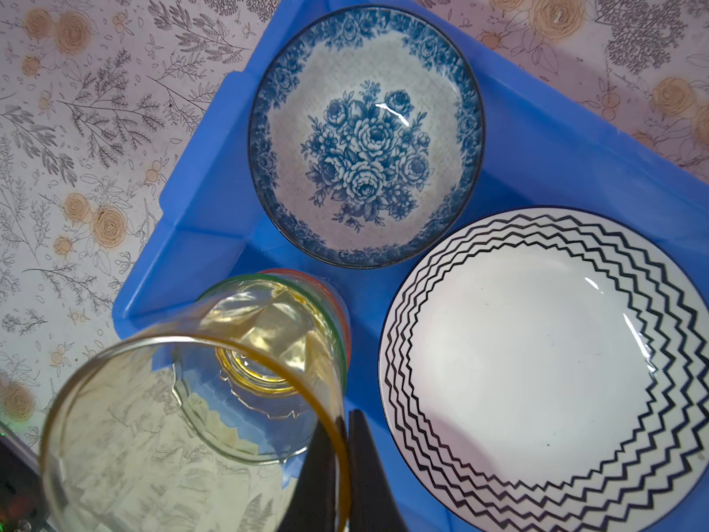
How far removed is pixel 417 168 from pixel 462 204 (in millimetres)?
50

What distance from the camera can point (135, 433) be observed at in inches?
3.65

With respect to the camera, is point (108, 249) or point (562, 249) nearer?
point (562, 249)

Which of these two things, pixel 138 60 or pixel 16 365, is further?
pixel 16 365

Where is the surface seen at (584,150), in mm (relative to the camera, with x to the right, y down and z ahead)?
(120, -56, 159)

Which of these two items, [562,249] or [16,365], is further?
[16,365]

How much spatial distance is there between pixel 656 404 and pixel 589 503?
7.6 centimetres

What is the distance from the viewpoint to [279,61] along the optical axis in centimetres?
14.4

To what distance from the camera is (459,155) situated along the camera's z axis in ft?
0.51

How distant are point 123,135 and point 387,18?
10.98 inches

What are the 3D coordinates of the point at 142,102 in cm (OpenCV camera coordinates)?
(-20.5, -14.8, 27.6)

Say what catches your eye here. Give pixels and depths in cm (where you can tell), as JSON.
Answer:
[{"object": "zigzag-rimmed white plate", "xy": [543, 368], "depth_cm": 23.3}, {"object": "amber tumbler", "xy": [198, 415]}, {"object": "blue-floral bowl", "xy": [364, 138], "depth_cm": 19.0}]

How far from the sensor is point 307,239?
6.37 inches

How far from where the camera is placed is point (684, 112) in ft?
0.78

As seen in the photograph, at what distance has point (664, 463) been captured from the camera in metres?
0.20

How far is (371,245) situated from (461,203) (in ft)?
0.17

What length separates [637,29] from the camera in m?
0.24

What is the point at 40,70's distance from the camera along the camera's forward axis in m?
0.28
